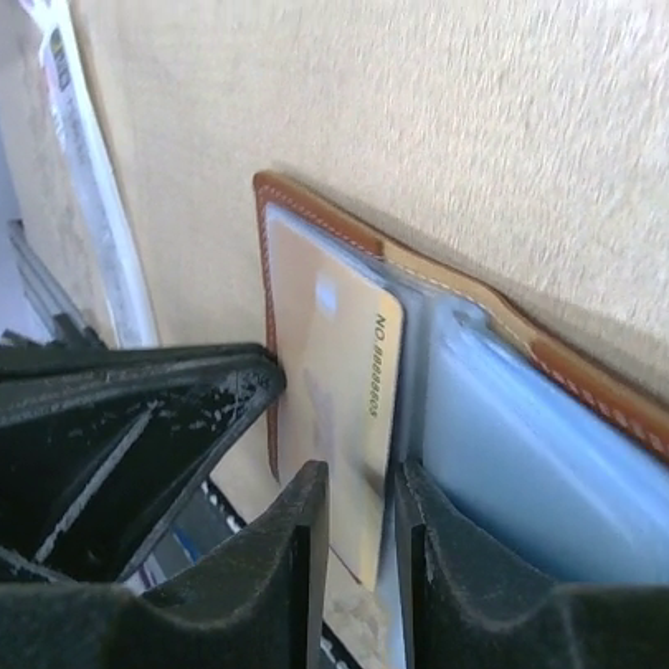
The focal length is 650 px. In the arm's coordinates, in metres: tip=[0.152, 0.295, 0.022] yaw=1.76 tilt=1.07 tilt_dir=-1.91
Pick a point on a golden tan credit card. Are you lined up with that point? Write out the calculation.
Golden tan credit card: at (339, 322)
Spot straight below the gripper: (379, 468)
Gap right in the picture ≈ -0.014 m
Gap up in the picture ≈ 0.032 m
Picture right, in the arm's axes = (cos(yaw), sin(yaw)) = (cos(1.76), sin(1.76)) = (-0.188, 0.982)
Picture up, in the arm's axes = (-sin(yaw), cos(yaw)) = (-0.982, -0.188)
Move = gap right × picture right + gap up × picture up = -0.014 × (-0.188, 0.982) + 0.032 × (-0.982, -0.188) = (-0.029, -0.020) m
Target = tip + move = (0.152, 0.295) + (-0.029, -0.020) = (0.123, 0.275) m
Distance to move = √((-0.029)² + (-0.020)²) = 0.035 m
Lined up (within 0.02 m)? 0.035 ≥ 0.02, so no
